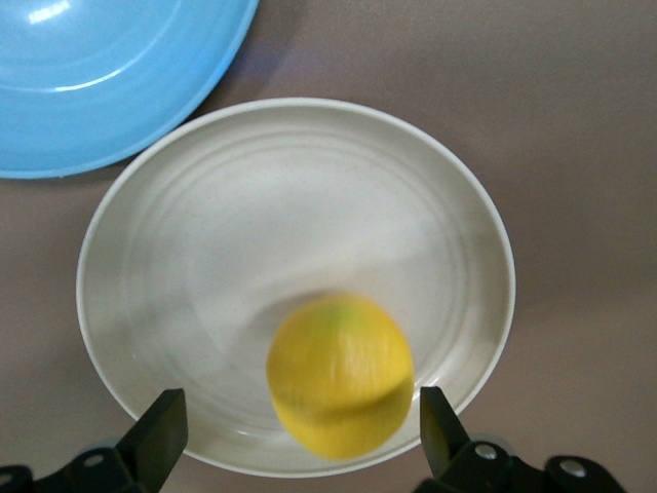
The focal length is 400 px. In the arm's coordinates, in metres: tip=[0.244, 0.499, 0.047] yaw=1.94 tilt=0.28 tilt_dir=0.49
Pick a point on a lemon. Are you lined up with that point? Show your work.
Lemon: pixel (339, 358)
Spot straight below the gripper: (305, 369)
Gap right in the picture ≈ 0.016 m
Gap up in the picture ≈ 0.005 m
Picture right, in the arm's axes = (cos(yaw), sin(yaw)) = (cos(1.94), sin(1.94)) = (-0.361, 0.933)
Picture up, in the arm's axes = (-sin(yaw), cos(yaw)) = (-0.933, -0.361)
Move = gap right × picture right + gap up × picture up = 0.016 × (-0.361, 0.933) + 0.005 × (-0.933, -0.361) = (-0.010, 0.013) m
Target = tip + move = (0.244, 0.499) + (-0.010, 0.013) = (0.234, 0.512) m
Length of the move = √((-0.010)² + 0.013²) = 0.016 m
Lined up (within 0.02 m)? 0.016 < 0.02, so yes
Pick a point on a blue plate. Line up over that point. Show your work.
Blue plate: pixel (101, 76)
Spot straight below the gripper: (305, 369)
Gap right in the picture ≈ -0.079 m
Gap up in the picture ≈ 0.122 m
Picture right, in the arm's axes = (cos(yaw), sin(yaw)) = (cos(1.94), sin(1.94)) = (-0.361, 0.933)
Picture up, in the arm's axes = (-sin(yaw), cos(yaw)) = (-0.933, -0.361)
Move = gap right × picture right + gap up × picture up = -0.079 × (-0.361, 0.933) + 0.122 × (-0.933, -0.361) = (-0.085, -0.118) m
Target = tip + move = (0.244, 0.499) + (-0.085, -0.118) = (0.159, 0.381) m
Length of the move = √((-0.085)² + (-0.118)²) = 0.145 m
Lined up already (within 0.02 m)? 0.145 ≥ 0.02, so no
